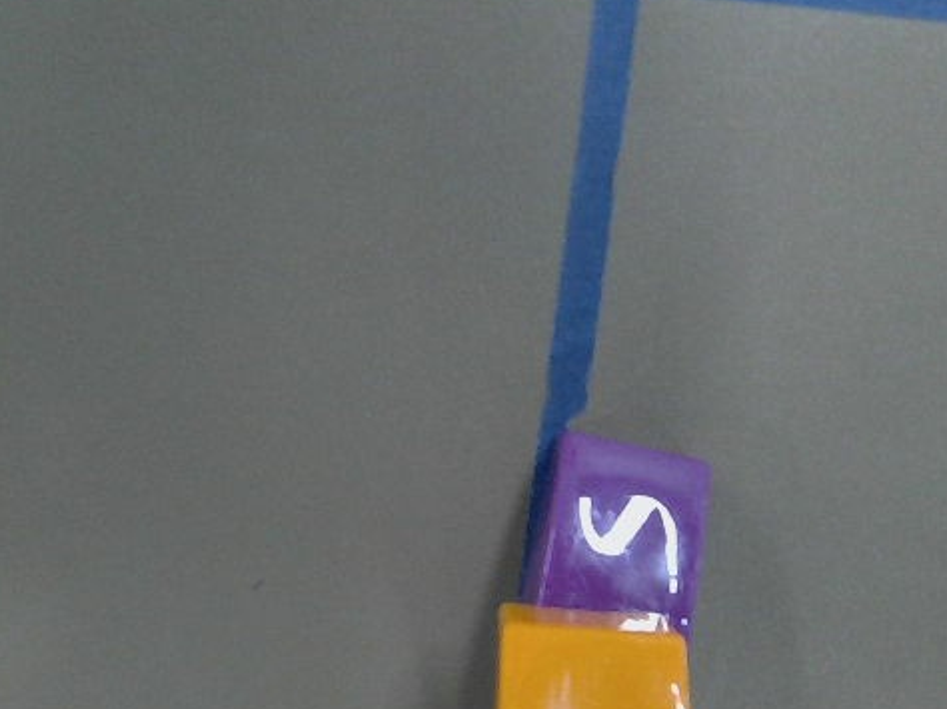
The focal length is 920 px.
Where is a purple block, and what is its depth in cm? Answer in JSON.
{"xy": [620, 534], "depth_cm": 18.7}
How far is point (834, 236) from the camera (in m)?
0.208
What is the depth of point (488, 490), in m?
0.213
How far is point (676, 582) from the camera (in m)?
0.187
